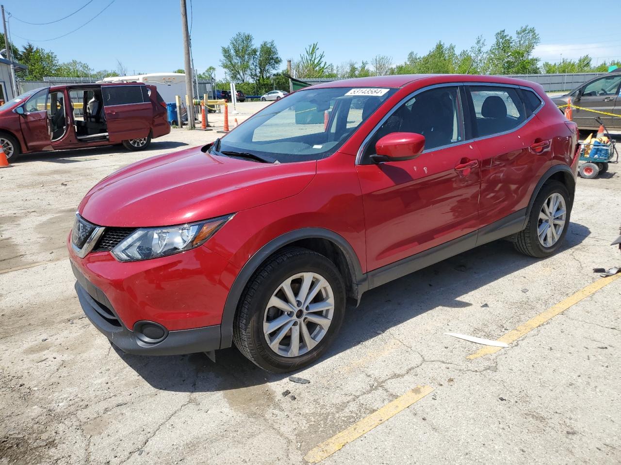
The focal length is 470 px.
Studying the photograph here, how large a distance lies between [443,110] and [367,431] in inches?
98.8

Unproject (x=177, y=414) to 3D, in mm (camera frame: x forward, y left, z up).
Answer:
(2656, 752, -1032)

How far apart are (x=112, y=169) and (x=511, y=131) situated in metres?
9.14

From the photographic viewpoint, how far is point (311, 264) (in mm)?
2871

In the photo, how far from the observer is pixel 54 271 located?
473 centimetres

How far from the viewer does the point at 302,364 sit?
3.02 metres

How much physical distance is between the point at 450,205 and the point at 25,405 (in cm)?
313

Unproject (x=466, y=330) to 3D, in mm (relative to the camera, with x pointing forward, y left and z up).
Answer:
(3477, -1157, -729)

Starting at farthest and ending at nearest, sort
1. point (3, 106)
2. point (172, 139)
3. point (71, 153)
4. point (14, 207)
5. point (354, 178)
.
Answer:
1. point (172, 139)
2. point (71, 153)
3. point (3, 106)
4. point (14, 207)
5. point (354, 178)

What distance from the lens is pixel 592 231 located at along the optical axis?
562 centimetres

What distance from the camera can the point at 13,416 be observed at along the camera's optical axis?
265cm

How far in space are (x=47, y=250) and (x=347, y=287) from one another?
12.8 ft

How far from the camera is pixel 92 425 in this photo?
2572 millimetres

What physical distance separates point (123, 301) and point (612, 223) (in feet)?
19.5

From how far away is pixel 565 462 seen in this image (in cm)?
223

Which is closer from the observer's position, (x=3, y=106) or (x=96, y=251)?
(x=96, y=251)

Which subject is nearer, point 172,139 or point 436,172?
point 436,172

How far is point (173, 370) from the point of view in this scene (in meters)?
3.08

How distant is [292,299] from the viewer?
2.85 metres

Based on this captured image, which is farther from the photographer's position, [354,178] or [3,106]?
[3,106]

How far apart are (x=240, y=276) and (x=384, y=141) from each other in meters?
1.30

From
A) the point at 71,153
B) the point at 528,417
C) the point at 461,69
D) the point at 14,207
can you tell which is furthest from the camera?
the point at 461,69

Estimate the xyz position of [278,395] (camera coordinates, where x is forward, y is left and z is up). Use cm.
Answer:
(280, 19, -97)
